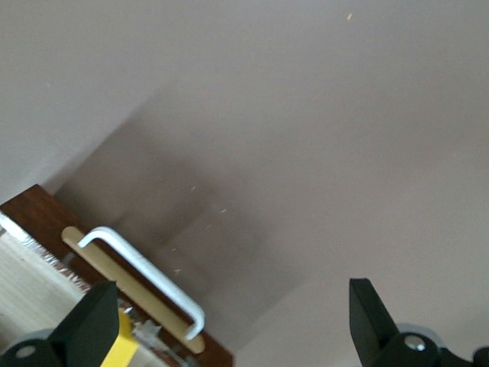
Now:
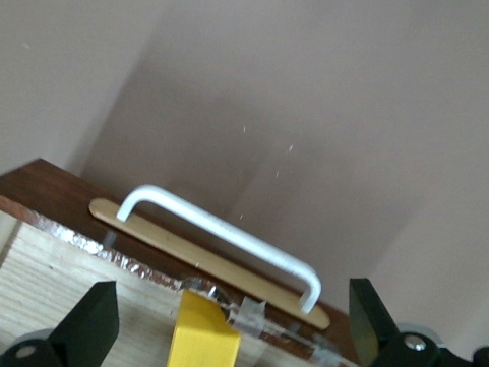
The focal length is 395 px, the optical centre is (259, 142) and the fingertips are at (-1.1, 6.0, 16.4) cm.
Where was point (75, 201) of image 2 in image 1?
[54, 226]
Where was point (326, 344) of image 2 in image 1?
[193, 364]
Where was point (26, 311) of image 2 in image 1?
out of view
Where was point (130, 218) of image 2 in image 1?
[87, 246]
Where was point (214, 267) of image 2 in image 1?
[133, 293]
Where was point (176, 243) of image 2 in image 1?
[113, 270]
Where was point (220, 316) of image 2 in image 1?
[128, 329]
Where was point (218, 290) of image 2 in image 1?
[132, 310]
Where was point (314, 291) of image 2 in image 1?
[198, 326]
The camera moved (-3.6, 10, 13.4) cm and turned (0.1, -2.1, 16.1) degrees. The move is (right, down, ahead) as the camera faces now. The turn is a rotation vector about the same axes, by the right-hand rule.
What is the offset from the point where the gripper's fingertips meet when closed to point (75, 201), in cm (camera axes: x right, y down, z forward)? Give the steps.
In image 1: (54, 226)
Lens distortion: small
Without the rotation = (54, 226) rotated by (-0.1, 2.1, -16.1) degrees = (102, 276)
Shift in y = 276 - 201 = 75 px
Pixels from centre = 276 - 142 = 134 px
Depth = (focal length * move down - pixels from centre * move ahead) / shift = (395 * 10 - 134 * 13.4) / 75 = (3950 - 1795.6) / 75 = 2154.4 / 75 = 28.7 cm
Right of the camera = (x - centre x) * depth / focal length = (75 - 259) * 28.7 / 395 = -13.4 cm
Down from the camera = (y - centre y) * depth / focal length = (201 - 142) * 28.7 / 395 = 4.3 cm
Offset = (right, down, depth) - fingertips = (-13.4, 4.3, 28.7) - (-1.1, 6.0, 16.4) = (-12.3, -1.7, 12.3) cm
If I closed now, would that point be between the fingertips? no
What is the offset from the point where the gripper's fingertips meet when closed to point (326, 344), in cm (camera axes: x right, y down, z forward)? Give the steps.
In image 1: (193, 364)
Lens distortion: small
Without the rotation = (193, 364) rotated by (-0.1, 2.1, -16.1) degrees = (272, 372)
Shift in x = 272 - 326 = -54 px
Pixels from centre = 272 - 259 = 13 px
Depth = (focal length * move right - pixels from centre * move ahead) / shift = (395 * (-3.6) - 13 * 13.4) / (-54) = (-1422 - 174.2) / (-54) = -1596.2 / (-54) = 29.6 cm
Right of the camera = (x - centre x) * depth / focal length = (326 - 259) * 29.6 / 395 = 5.0 cm
Down from the camera = (y - centre y) * depth / focal length = (344 - 142) * 29.6 / 395 = 15.1 cm
Offset = (right, down, depth) - fingertips = (5.0, 15.1, 29.6) - (-1.1, 6.0, 16.4) = (6.1, 9.1, 13.2) cm
If I closed now, would that point be between the fingertips? no
